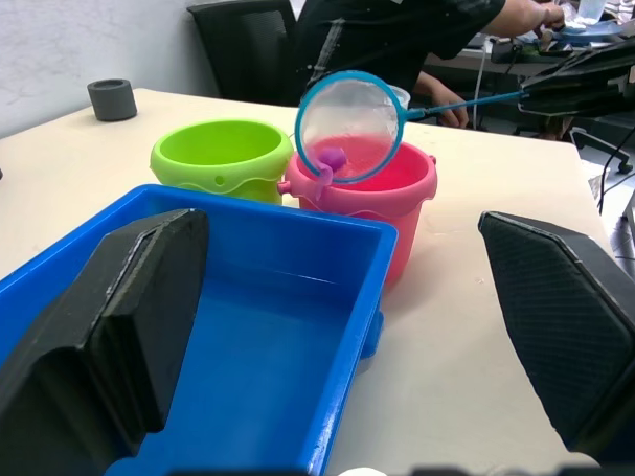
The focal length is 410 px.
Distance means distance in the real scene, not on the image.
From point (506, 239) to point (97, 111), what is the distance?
2.571 ft

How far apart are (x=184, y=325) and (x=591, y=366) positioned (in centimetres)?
7.1

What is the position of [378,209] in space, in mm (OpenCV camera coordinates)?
(43, -20, 294)

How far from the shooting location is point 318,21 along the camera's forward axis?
0.905 metres

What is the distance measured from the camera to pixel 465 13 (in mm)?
857

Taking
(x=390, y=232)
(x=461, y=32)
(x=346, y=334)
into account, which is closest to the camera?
(x=346, y=334)

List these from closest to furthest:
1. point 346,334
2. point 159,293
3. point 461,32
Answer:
point 159,293
point 346,334
point 461,32

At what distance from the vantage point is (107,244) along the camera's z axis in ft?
0.230

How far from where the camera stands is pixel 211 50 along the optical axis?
3.142 feet

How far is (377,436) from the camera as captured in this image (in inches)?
8.91

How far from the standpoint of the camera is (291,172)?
0.320 metres

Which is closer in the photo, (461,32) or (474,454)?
(474,454)

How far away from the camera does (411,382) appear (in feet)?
0.847

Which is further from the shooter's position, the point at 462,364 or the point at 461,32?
the point at 461,32

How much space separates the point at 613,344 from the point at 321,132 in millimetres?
255

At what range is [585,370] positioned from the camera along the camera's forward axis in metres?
0.063

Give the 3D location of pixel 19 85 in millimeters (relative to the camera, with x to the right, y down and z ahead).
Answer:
(-484, -248, 663)

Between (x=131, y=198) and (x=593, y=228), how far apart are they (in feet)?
1.451

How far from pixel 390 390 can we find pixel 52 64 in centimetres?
77.6

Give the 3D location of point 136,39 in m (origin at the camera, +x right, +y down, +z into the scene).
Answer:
(-0.362, -0.397, 0.817)

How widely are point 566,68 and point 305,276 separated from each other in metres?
0.223

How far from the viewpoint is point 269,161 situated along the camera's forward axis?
33.9 centimetres

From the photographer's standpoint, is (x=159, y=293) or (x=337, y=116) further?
(x=337, y=116)
